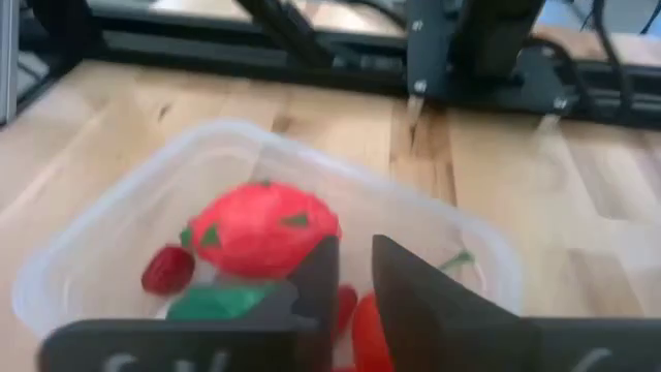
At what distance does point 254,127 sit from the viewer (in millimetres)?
261

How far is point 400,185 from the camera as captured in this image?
0.747ft

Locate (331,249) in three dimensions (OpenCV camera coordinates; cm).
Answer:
(0.1, 1.7, 9.3)

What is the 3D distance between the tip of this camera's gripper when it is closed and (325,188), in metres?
0.116

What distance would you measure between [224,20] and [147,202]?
0.211m

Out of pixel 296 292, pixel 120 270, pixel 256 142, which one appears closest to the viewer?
pixel 296 292

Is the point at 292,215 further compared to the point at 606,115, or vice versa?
the point at 606,115

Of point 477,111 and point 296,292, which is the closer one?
point 296,292

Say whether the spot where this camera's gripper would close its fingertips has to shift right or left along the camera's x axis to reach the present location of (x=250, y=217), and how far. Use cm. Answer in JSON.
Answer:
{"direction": "left", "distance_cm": 4.4}

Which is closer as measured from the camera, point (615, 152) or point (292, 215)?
point (292, 215)

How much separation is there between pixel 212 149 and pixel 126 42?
16.2 centimetres

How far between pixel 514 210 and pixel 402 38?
0.624 ft

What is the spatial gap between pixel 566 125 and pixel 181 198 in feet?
1.002

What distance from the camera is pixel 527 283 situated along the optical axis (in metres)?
0.184

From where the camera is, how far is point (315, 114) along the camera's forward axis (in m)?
0.274

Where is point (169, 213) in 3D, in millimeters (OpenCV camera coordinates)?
(-97, 16, 206)

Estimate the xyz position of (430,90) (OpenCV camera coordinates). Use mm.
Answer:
(79, -75, 257)

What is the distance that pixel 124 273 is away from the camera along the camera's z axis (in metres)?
0.179

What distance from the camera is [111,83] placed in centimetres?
29.2

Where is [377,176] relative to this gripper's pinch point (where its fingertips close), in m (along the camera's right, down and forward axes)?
(0.024, -0.027, 0.124)

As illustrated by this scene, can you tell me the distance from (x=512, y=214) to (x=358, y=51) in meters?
0.195

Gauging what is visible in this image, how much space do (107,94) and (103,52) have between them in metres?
0.055

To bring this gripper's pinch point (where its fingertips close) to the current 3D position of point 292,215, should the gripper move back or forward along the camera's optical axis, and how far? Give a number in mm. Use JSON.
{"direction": "forward", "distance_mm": 37}

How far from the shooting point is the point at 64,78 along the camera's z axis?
29.6cm

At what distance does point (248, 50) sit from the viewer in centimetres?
30.4

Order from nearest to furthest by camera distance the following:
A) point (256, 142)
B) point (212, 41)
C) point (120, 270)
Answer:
point (120, 270)
point (256, 142)
point (212, 41)

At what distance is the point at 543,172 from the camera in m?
0.240
